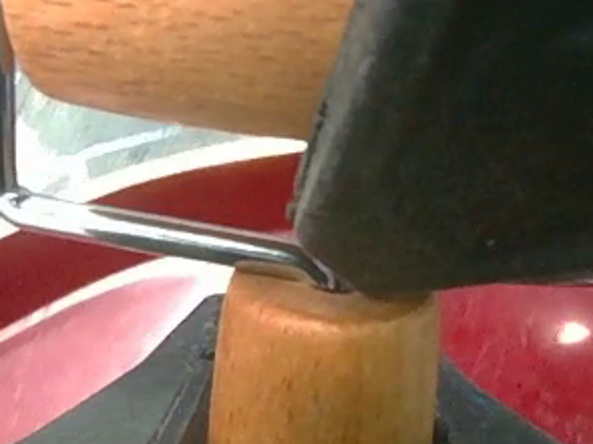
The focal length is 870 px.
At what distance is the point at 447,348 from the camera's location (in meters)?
0.184

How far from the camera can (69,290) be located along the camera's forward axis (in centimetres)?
18.2

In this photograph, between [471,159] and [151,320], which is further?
[151,320]

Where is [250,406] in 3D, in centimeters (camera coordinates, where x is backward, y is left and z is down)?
(-7.9, 0.4, 1.7)

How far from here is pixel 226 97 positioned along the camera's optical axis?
0.066 meters

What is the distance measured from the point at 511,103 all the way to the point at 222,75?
2.3 centimetres

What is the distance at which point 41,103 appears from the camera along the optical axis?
0.202 metres

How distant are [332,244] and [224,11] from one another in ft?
0.067

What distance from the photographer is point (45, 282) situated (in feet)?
0.587

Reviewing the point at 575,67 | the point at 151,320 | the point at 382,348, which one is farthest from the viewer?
the point at 151,320

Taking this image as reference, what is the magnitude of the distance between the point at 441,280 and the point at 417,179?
0.045ft

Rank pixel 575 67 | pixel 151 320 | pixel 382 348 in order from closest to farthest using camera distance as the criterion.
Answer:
pixel 575 67 → pixel 382 348 → pixel 151 320

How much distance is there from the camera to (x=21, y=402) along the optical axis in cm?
17.4

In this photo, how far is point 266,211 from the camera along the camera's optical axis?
18.6 centimetres

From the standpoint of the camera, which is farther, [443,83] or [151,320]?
[151,320]

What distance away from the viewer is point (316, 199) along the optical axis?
0.067m

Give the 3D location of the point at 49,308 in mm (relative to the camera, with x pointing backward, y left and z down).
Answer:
(-181, 51, 18)

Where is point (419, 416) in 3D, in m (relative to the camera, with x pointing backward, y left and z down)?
(-0.080, -0.011, 0.018)

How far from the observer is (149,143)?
0.201 m

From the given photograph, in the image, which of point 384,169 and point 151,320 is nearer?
point 384,169

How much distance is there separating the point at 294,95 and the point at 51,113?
148 millimetres

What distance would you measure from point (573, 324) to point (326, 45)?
144 millimetres
